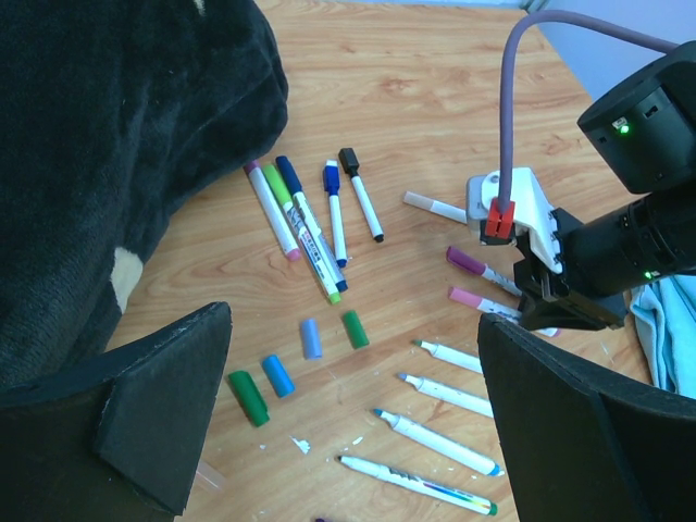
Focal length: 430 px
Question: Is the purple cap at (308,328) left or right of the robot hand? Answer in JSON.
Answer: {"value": "left"}

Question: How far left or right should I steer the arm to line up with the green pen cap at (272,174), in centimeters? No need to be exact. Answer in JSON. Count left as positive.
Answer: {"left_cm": 8}

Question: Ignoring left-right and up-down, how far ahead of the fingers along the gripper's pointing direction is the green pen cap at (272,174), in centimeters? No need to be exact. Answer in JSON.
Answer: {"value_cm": 23}

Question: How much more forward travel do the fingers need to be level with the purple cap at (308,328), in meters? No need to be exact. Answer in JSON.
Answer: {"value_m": 0.09}

